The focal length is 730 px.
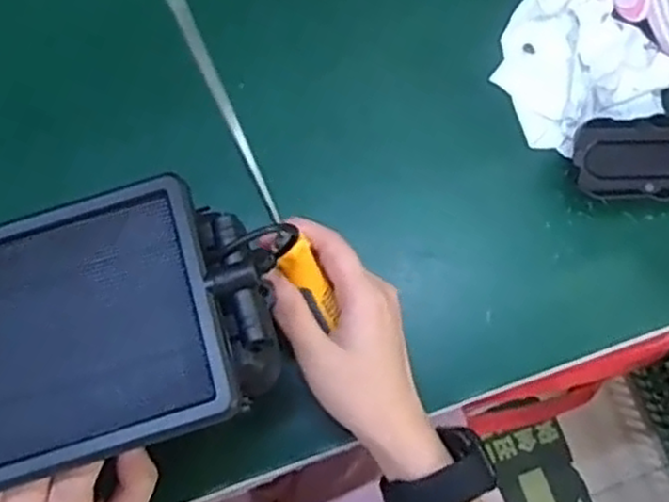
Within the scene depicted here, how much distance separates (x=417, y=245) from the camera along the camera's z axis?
0.495m

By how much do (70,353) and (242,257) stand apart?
90 millimetres

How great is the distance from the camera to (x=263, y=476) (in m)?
0.453

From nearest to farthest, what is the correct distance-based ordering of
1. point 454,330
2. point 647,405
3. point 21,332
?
1. point 21,332
2. point 454,330
3. point 647,405

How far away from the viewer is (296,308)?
0.400 m

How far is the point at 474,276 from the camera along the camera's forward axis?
1.599 ft

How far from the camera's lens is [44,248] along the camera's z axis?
13.84 inches

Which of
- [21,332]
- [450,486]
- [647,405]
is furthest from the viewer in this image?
[647,405]

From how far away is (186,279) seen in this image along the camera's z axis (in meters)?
0.339

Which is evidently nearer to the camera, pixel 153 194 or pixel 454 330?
pixel 153 194

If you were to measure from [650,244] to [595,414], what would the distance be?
0.726m

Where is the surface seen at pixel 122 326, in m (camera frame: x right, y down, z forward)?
(-0.098, 0.034, 0.340)

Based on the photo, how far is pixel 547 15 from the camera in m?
0.509

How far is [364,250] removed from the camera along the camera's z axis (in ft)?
1.622

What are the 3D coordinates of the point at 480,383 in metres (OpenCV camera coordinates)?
(0.092, 0.083, 0.468)

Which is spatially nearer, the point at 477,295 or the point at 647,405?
the point at 477,295

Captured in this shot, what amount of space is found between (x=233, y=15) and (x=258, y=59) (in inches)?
1.50

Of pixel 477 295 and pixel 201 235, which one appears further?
pixel 477 295

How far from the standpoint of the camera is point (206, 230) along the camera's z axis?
34.9cm

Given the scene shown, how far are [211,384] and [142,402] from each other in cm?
3.2

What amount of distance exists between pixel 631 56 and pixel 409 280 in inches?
8.66

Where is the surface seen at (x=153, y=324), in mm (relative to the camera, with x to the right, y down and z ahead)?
(-83, 33, 338)

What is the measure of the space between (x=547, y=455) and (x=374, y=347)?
833 millimetres
